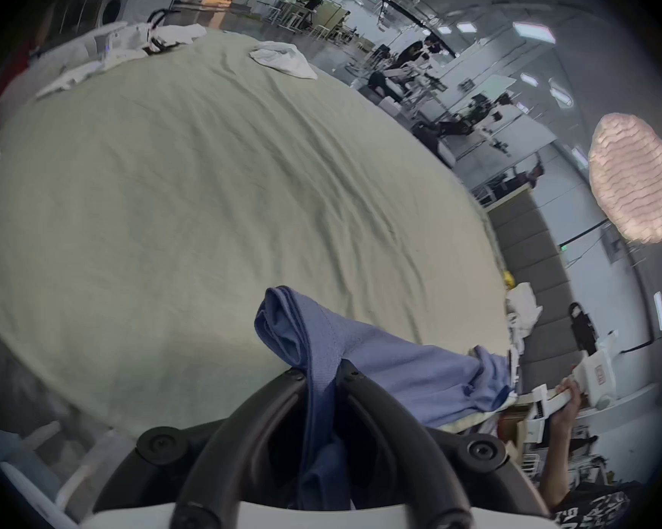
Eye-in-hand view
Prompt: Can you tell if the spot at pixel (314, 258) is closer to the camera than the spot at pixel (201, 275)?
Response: Nope

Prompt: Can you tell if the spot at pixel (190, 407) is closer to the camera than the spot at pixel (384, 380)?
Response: Yep

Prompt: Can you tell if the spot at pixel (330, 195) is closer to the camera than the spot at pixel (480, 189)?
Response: Yep

